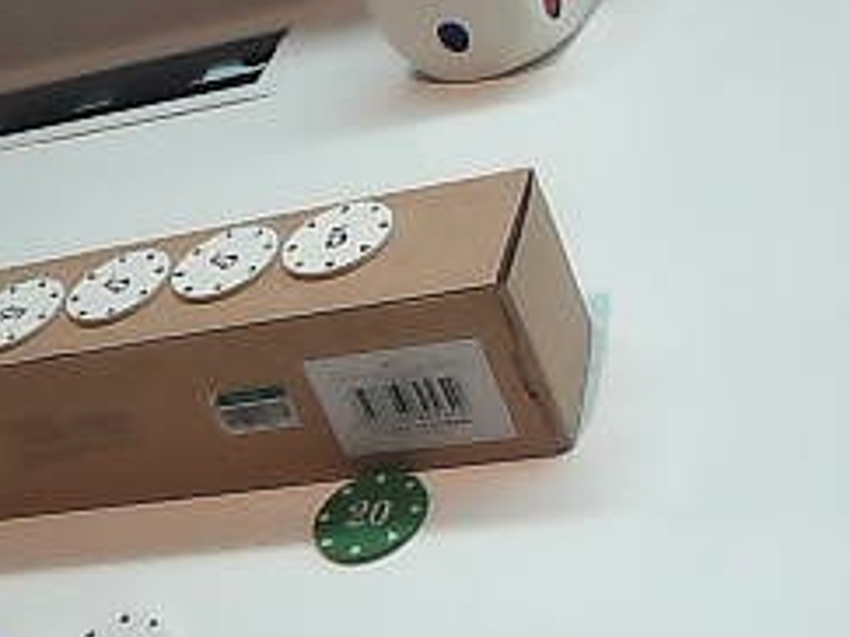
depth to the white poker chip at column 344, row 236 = 51.0 centimeters
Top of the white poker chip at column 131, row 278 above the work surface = 6.9 centimeters
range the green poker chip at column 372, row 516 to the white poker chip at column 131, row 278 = 12.0 centimeters
